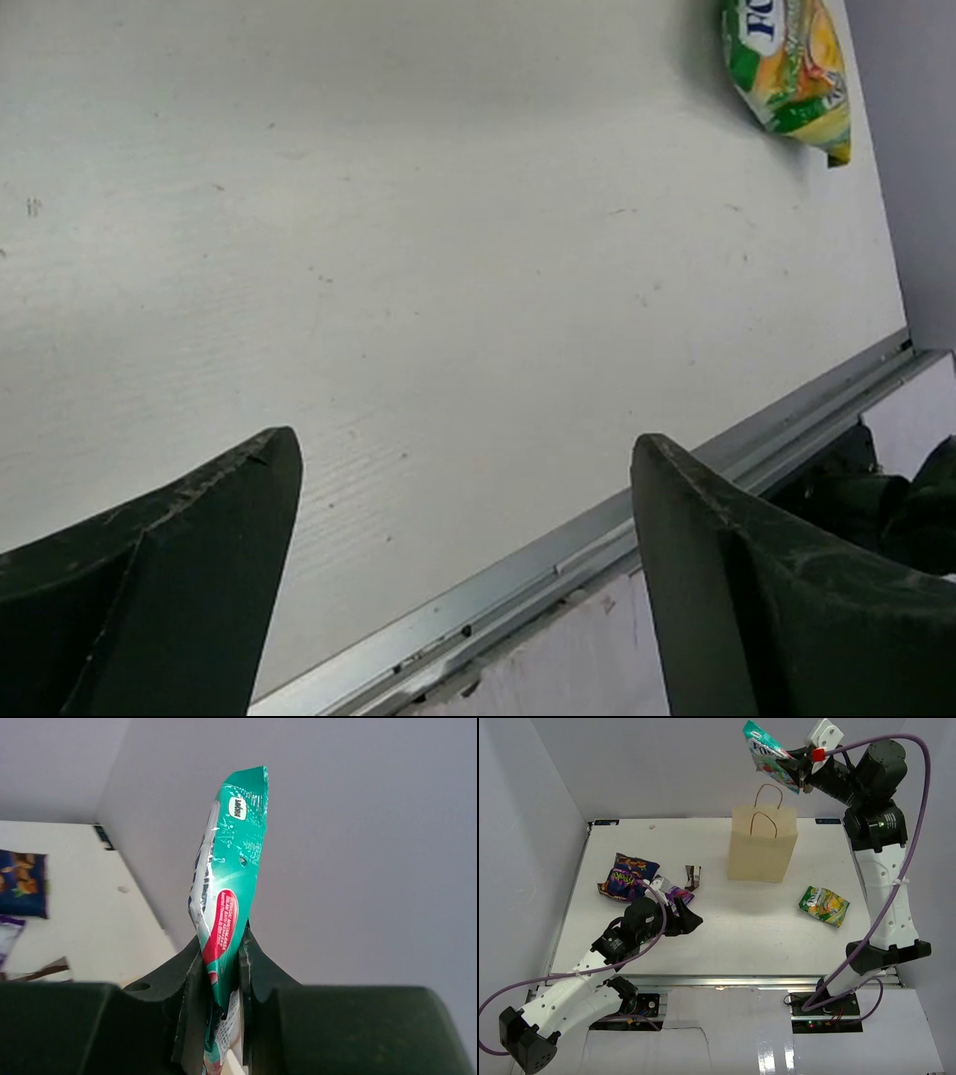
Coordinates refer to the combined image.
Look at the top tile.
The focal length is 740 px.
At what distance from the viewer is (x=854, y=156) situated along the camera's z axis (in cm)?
61.9

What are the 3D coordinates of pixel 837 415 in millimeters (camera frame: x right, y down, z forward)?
(286, 46, 581)

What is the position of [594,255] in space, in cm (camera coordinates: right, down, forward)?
(6.7, -5.8, 42.3)

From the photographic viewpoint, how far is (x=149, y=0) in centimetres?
28.6

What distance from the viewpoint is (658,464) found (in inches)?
4.92

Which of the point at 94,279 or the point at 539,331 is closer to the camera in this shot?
the point at 94,279

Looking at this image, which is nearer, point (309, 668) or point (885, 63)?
point (309, 668)

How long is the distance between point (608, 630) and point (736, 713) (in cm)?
34.1

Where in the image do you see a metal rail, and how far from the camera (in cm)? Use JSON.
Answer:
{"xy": [601, 533], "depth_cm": 41.8}

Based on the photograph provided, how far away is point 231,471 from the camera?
11.5cm

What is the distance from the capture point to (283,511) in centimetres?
14.0

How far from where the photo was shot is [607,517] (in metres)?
0.418

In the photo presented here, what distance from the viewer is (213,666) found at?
0.106 metres

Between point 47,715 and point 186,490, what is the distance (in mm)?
42

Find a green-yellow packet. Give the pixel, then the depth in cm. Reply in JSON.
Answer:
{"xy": [783, 42], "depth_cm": 48.3}

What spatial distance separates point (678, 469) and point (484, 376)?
25.5cm

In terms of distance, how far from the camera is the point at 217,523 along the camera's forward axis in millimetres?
107

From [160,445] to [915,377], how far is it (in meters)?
0.639

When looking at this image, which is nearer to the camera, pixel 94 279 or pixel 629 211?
pixel 94 279
